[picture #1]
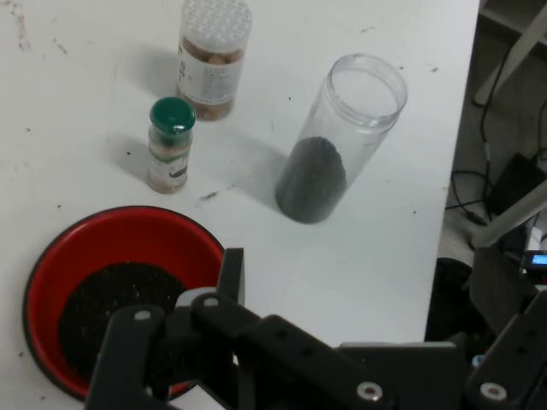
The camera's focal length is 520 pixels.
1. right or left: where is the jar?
Right.
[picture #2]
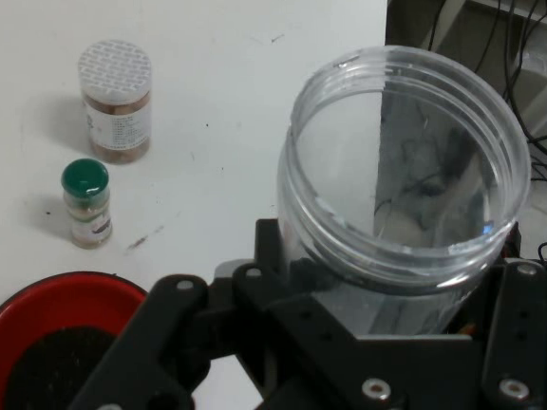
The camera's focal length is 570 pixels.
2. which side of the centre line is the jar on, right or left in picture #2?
Left.
